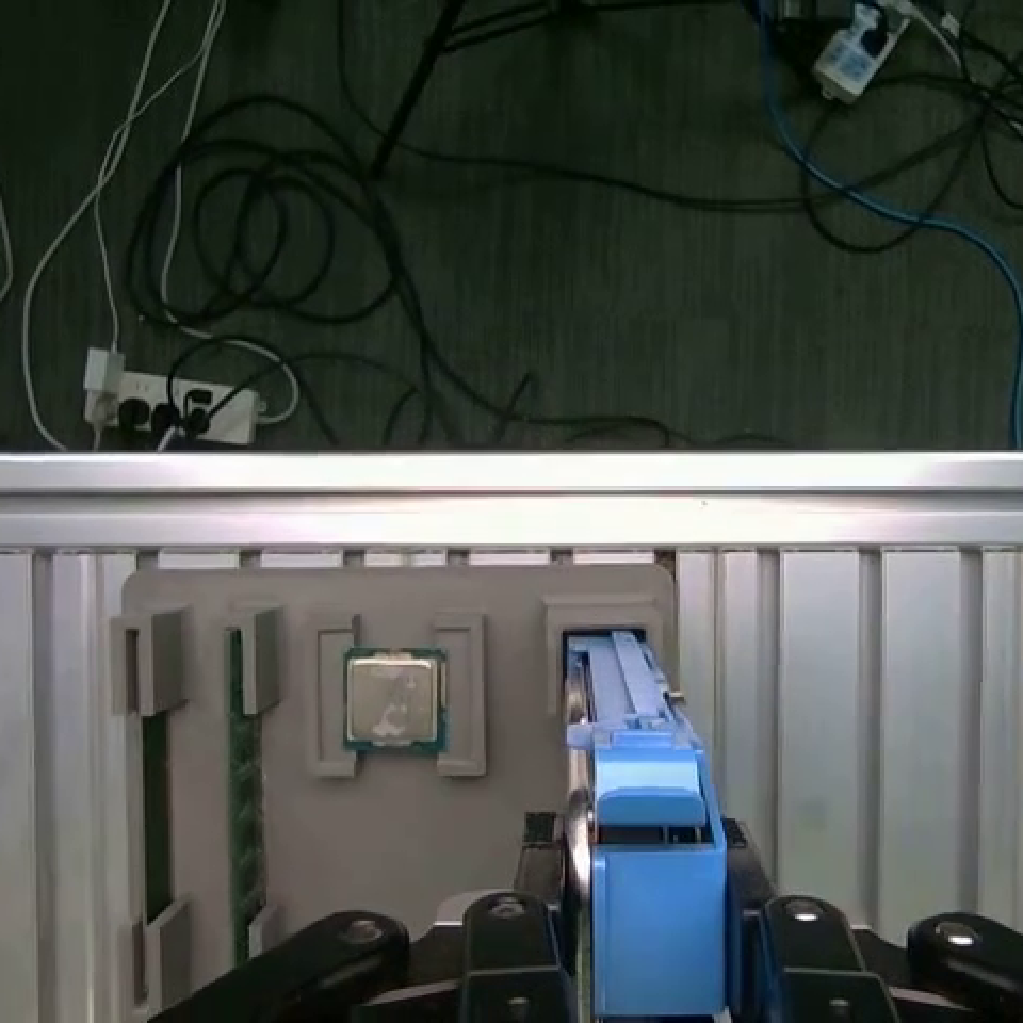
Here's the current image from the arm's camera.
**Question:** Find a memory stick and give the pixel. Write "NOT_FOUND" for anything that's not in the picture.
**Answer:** column 241, row 778

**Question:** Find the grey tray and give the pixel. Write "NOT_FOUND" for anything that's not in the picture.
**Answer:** column 508, row 604

